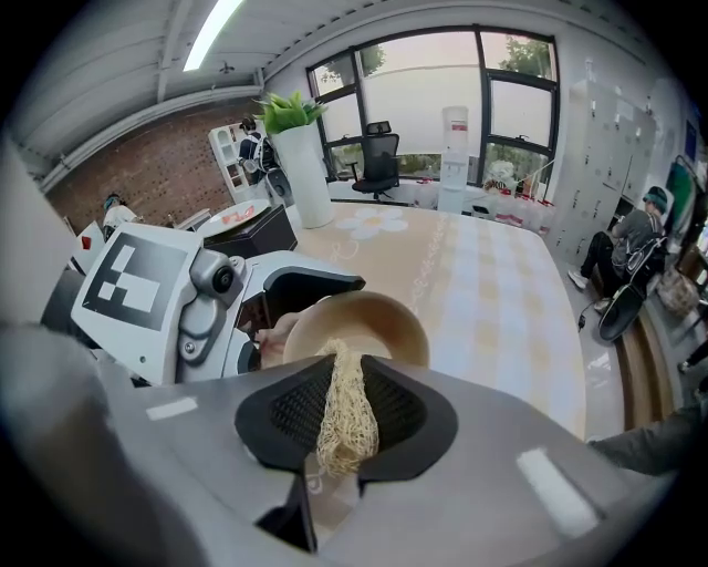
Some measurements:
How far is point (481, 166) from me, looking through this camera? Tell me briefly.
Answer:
The camera is 1.59 meters from point (481, 166).
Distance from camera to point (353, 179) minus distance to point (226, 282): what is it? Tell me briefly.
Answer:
Point (353, 179) is farther by 2.59 meters.
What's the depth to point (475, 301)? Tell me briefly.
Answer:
Its depth is about 0.19 meters.
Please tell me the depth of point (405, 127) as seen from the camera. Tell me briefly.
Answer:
Depth: 1.80 meters.
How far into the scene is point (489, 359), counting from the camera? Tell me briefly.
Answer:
The camera is 0.14 meters from point (489, 359).
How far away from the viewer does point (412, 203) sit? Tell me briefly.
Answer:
Estimated at 2.06 meters.
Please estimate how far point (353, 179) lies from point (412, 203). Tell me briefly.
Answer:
Close to 1.23 meters.
